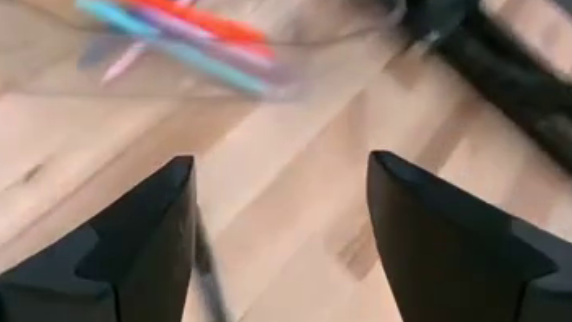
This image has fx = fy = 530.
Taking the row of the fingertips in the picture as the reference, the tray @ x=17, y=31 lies above it.
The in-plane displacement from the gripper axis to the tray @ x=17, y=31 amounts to 15.6 centimetres to the left and 3.2 centimetres down.
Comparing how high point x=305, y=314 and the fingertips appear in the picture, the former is lower.
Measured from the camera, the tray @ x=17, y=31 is 35.5 centimetres away.
